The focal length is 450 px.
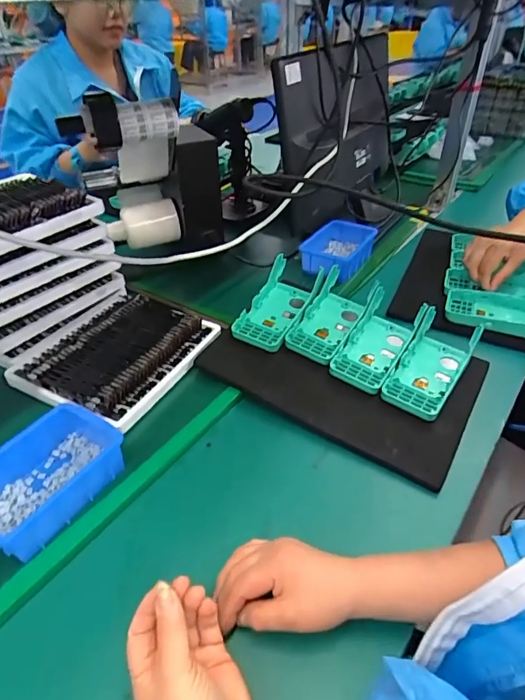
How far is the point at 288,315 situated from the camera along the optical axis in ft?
2.260

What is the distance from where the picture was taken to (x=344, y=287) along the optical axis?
0.781m

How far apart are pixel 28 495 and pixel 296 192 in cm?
58.5

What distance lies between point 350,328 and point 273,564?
378mm

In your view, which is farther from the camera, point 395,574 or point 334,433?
point 334,433

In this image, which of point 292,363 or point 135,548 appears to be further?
point 292,363

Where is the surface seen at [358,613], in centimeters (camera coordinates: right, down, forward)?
(7.8, 21.4, 36.8)

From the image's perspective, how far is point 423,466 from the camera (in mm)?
507

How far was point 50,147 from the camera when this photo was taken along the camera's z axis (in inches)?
42.09

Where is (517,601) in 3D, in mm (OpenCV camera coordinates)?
(121, 119, 214)

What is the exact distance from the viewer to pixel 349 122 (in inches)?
32.89

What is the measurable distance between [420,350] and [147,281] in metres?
0.489

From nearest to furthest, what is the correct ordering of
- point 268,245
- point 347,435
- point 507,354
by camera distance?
point 347,435, point 507,354, point 268,245

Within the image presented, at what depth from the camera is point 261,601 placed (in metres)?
0.375

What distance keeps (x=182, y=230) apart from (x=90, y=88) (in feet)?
1.925

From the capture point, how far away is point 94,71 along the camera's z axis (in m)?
1.142

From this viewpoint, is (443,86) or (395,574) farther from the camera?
(443,86)

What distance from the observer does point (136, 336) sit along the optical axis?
0.641m

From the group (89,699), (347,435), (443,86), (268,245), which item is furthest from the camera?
(443,86)

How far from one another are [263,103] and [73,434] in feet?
2.269

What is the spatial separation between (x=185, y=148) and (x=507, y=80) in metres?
1.339

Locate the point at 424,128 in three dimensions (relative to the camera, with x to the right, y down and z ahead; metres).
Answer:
(0.498, -0.679, 1.392)

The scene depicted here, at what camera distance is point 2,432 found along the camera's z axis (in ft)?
1.802
